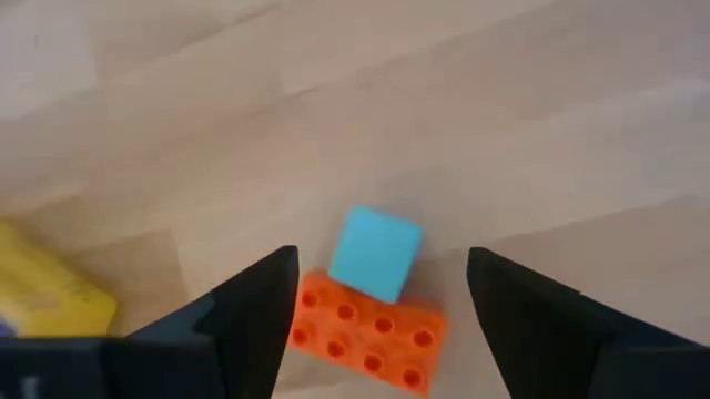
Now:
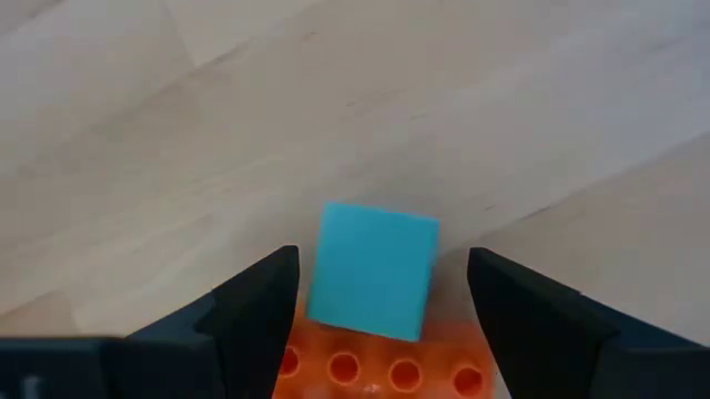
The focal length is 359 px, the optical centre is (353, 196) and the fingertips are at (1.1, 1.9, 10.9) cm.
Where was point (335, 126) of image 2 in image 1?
[377, 152]
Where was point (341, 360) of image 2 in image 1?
[344, 307]
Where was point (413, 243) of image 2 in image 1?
[404, 241]
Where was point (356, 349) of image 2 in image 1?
[355, 302]
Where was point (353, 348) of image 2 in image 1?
[353, 301]
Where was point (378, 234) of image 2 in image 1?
[383, 231]
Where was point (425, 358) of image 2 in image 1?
[398, 318]
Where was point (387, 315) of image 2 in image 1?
[378, 282]
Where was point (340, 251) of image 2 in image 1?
[357, 237]
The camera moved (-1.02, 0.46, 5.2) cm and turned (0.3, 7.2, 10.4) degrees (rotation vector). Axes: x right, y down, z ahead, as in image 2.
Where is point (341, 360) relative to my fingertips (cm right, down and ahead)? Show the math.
In image 1: (344, 307)
Lens distortion: small
With the camera's turn undone = (344, 307) rotated by (-0.3, -7.2, -10.4) degrees = (319, 314)
Shift in y = 314 - 360 = -46 px
Pixels from centre = 314 - 196 = 118 px
Depth = (focal length × move down - pixels from centre × move ahead) / shift = (359 × 0.46 - 118 × 5.2) / (-46) = (165.14 - 613.6) / (-46) = -448.46 / (-46) = 9.7 cm
Right of the camera = (x - centre x) × depth / focal length = (341 - 353) × 9.7 / 359 = -0.3 cm
Down from the camera = (y - centre y) × depth / focal length = (360 - 196) × 9.7 / 359 = 4.4 cm
Offset = (right, down, depth) - fingertips = (-0.3, 4.4, 9.7) - (1.1, 1.9, 10.9) = (-1.4, 2.5, -1.2) cm
Between the fingers? no
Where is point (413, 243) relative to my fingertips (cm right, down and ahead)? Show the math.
In image 1: (404, 241)
Lens distortion: small
With the camera's turn undone = (404, 241) rotated by (-0.3, -7.2, -10.4) degrees = (366, 237)
Shift in x = 366 - 413 = -47 px
Pixels from centre = 366 - 353 = 13 px
Depth = (focal length × move right - pixels from centre × move ahead) / shift = (359 × (-1.02) - 13 × 5.2) / (-47) = (-366.18 - 67.6) / (-47) = -433.78 / (-47) = 9.2 cm
Right of the camera = (x - centre x) × depth / focal length = (413 - 353) × 9.2 / 359 = 1.5 cm
Down from the camera = (y - centre y) × depth / focal length = (243 - 196) × 9.2 / 359 = 1.2 cm
Offset = (right, down, depth) - fingertips = (1.5, 1.2, 9.2) - (1.1, 1.9, 10.9) = (0.4, -0.7, -1.7) cm
Between the fingers? maybe
